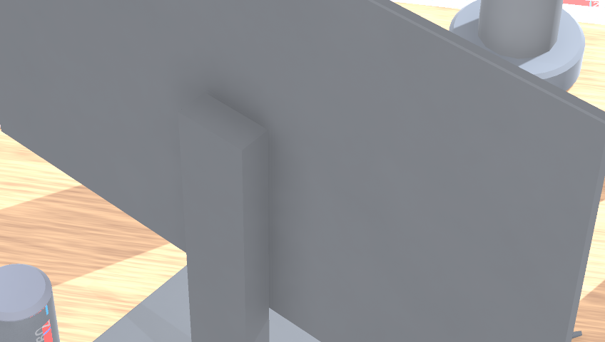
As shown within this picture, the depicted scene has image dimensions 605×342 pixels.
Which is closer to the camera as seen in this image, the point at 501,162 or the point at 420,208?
the point at 501,162

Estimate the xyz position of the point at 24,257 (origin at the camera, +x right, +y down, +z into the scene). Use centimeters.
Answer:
(-22.9, 7.1, 130.4)

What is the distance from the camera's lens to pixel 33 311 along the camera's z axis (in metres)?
1.091

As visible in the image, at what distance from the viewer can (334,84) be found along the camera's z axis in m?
0.937

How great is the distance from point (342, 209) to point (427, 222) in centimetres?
7.3

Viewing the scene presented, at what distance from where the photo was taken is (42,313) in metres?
1.097

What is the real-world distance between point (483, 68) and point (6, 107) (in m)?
0.506

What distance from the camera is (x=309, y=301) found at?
1089 millimetres

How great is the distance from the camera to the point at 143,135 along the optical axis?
3.660ft

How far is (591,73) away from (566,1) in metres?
1.233

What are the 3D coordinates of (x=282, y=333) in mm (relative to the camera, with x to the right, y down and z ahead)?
(-16, 127, 1236)

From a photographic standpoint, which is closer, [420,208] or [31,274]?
[420,208]

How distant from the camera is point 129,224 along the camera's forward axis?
133.3cm

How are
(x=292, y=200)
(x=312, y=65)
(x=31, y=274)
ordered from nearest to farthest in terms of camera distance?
(x=312, y=65) < (x=292, y=200) < (x=31, y=274)

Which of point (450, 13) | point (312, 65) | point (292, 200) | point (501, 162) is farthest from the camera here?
point (450, 13)

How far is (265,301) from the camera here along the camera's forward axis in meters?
1.118

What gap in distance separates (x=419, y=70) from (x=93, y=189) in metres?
0.404

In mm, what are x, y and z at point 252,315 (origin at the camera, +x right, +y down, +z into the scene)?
(-35, 101, 1111)

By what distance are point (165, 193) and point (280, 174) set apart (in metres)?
0.141

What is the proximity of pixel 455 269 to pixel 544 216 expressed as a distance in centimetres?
9.8

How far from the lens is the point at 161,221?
1166 millimetres

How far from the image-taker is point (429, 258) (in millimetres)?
969
